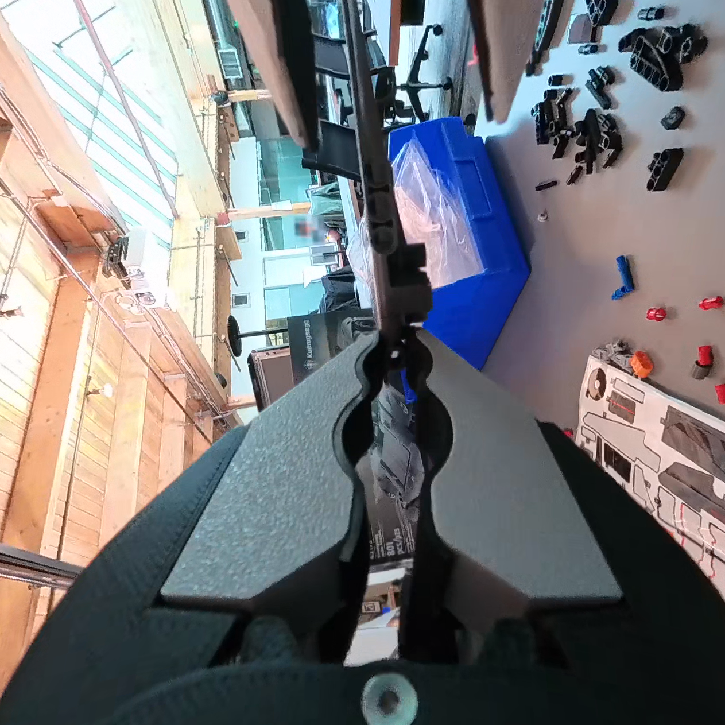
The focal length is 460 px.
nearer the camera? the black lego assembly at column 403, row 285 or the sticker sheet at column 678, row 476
the black lego assembly
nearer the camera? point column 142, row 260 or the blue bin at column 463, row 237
the blue bin at column 463, row 237
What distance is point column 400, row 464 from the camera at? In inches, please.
24.9 in
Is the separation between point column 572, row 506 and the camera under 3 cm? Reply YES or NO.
NO
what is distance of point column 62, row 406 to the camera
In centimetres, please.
400.2 cm
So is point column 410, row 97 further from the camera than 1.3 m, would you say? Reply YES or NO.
YES
